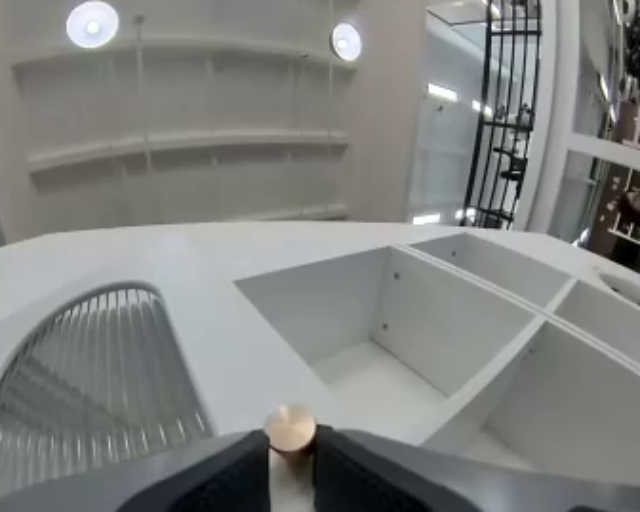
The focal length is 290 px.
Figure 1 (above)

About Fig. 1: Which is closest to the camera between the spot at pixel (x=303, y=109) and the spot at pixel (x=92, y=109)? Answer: spot at pixel (x=92, y=109)
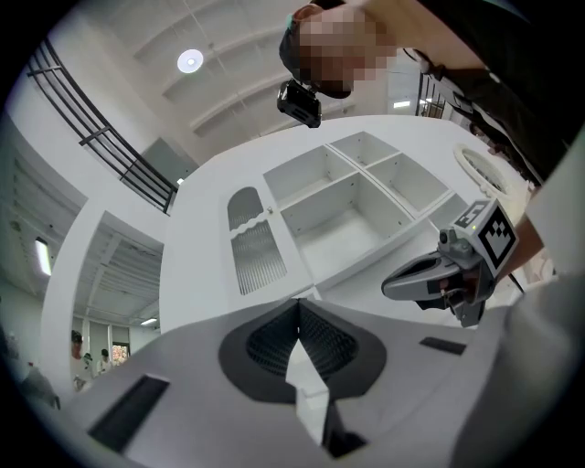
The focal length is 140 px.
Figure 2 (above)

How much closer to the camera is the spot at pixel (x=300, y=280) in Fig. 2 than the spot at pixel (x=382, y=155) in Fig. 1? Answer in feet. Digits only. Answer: 17.0
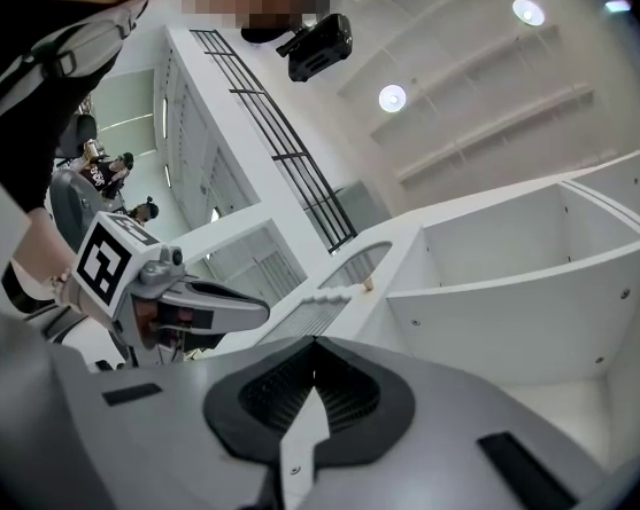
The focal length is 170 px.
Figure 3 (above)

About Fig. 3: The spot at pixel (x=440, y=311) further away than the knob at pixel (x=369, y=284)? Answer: No
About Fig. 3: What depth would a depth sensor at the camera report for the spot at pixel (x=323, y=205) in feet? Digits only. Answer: 8.8
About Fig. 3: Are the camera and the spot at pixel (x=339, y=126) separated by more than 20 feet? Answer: No
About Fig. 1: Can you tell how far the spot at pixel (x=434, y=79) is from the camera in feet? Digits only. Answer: 17.8
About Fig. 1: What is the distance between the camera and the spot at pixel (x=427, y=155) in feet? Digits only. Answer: 19.8
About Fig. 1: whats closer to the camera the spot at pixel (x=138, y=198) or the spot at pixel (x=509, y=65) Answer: spot at pixel (x=138, y=198)
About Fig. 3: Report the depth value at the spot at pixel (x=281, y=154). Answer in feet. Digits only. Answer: 7.4
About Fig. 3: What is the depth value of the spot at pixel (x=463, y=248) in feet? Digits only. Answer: 1.4
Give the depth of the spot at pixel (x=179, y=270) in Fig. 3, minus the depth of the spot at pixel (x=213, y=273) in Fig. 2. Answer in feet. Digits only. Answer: -2.1
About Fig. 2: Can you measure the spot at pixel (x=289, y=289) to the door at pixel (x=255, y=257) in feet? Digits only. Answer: 0.6
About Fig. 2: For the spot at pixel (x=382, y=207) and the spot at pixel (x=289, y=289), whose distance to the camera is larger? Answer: spot at pixel (x=382, y=207)
